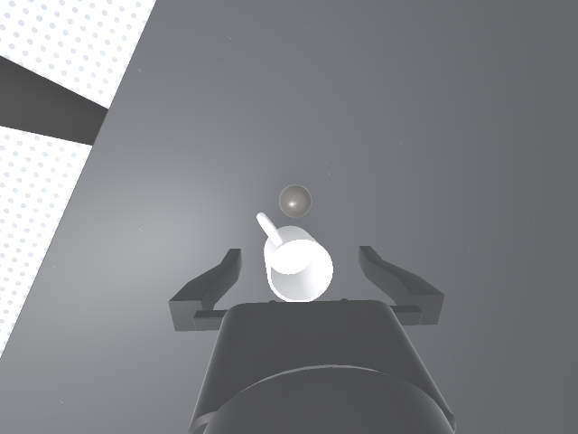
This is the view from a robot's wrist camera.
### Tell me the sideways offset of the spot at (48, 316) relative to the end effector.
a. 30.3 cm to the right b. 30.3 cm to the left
b

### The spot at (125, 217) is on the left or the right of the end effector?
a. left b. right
a

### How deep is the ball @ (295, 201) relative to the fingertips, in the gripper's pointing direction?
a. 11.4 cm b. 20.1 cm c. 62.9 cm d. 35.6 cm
a

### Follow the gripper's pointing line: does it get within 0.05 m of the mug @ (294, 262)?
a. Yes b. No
b

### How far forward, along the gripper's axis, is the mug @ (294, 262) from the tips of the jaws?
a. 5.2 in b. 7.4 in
a

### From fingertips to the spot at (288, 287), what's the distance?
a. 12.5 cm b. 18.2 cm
a

